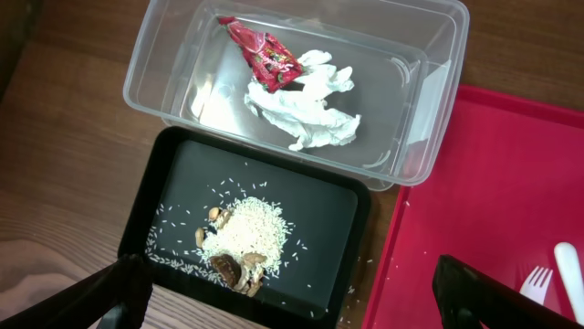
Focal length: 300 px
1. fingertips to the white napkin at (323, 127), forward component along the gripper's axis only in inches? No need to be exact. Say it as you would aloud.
Ten inches
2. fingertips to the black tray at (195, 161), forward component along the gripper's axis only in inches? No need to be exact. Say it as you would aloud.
Eleven inches
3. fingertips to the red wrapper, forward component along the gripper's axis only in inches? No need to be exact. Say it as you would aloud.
Twelve inches
